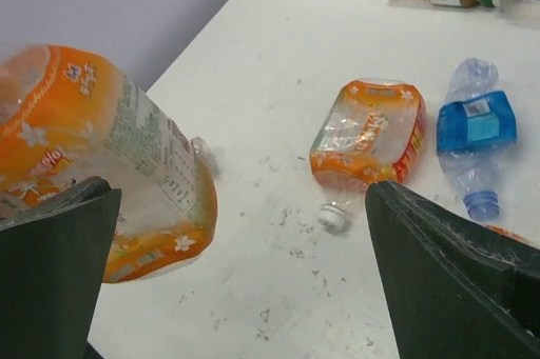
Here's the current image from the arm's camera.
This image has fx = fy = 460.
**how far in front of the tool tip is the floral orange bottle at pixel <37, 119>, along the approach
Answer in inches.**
Close to 1.7 in.

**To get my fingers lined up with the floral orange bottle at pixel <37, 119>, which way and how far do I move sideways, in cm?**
That's 8.5 cm to the left.

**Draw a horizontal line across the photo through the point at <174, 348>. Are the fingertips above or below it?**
In the photo, the fingertips are above the point at <174, 348>.

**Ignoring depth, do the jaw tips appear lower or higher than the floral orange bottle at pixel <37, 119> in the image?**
The jaw tips are lower in the image.

